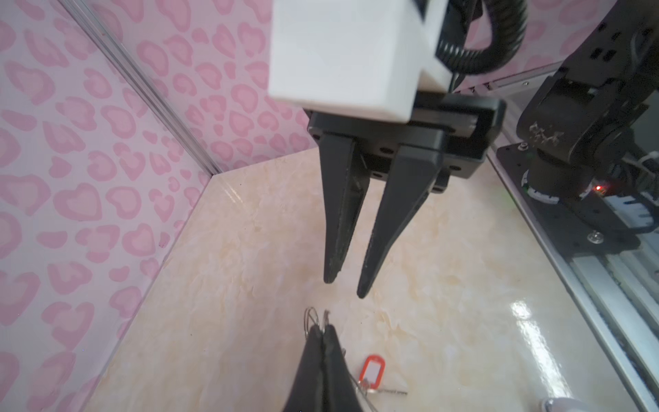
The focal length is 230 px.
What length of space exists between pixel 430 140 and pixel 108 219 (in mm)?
630

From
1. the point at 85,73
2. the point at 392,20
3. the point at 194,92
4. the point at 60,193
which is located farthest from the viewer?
the point at 194,92

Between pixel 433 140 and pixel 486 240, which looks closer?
pixel 433 140

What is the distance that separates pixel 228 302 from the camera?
1.350 feet

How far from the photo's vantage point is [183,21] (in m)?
0.505

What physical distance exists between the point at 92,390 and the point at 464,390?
0.583 m

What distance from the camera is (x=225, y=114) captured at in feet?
2.139

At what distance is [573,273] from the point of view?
10.52 inches

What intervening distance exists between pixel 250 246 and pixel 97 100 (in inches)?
17.70

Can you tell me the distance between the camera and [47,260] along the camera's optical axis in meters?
0.395

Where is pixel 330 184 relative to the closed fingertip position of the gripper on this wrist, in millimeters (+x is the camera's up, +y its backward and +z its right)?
(62, -32, 6)

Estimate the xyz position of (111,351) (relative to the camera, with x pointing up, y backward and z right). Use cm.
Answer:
(-26.6, -44.9, -40.7)

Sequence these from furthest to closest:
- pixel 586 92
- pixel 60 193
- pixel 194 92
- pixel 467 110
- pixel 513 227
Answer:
pixel 194 92 → pixel 60 193 → pixel 513 227 → pixel 586 92 → pixel 467 110

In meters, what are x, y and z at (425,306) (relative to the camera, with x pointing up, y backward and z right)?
(-0.123, -0.299, 0.137)

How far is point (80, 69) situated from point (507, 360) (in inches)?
33.47

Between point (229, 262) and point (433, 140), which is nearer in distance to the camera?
point (433, 140)

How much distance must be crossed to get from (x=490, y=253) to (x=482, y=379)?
145mm

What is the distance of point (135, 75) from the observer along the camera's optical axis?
0.565 metres

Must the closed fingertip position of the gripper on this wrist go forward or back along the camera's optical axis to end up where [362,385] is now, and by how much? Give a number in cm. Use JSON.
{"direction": "forward", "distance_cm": 17.7}

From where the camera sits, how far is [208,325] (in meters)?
0.397

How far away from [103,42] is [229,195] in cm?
40.9

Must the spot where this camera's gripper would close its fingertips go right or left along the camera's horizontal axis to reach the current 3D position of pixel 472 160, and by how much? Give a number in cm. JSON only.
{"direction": "right", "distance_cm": 7.9}

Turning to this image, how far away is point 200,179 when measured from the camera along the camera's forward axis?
0.735 m

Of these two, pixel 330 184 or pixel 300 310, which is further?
pixel 300 310

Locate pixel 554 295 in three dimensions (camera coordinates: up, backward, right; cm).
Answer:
(-9.5, -26.1, 26.6)

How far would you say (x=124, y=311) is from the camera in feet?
1.597

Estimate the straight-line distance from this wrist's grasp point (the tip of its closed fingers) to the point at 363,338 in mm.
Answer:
242
